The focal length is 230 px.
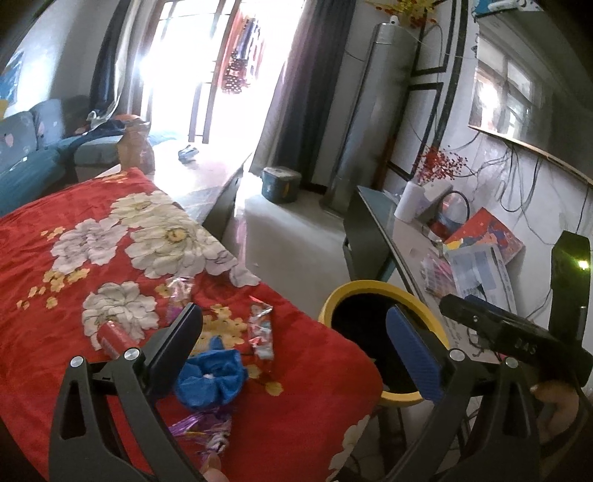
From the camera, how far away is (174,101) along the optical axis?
1.915 metres

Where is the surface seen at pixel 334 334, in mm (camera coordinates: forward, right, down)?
(262, 49, 111)

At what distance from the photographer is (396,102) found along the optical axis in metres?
1.479

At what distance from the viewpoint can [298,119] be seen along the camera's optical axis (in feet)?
5.761

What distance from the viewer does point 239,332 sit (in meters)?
0.239

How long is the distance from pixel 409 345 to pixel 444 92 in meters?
1.663

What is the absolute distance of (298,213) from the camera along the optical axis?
1.813 meters

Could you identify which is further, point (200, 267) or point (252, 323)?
point (200, 267)

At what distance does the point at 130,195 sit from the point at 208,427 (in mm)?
492

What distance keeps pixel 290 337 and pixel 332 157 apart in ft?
6.647

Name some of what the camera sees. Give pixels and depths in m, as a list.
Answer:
- red flowered blanket (111,237): 0.294 m

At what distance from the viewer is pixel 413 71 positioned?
135.7cm

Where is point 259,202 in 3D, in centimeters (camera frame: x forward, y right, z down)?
(183.4, -28.8, -33.1)

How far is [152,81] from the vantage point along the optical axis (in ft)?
5.560

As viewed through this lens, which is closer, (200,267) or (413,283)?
(200,267)

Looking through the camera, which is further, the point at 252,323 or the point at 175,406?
the point at 252,323

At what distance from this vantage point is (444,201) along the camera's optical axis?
3.290ft

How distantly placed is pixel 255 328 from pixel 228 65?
9.901ft
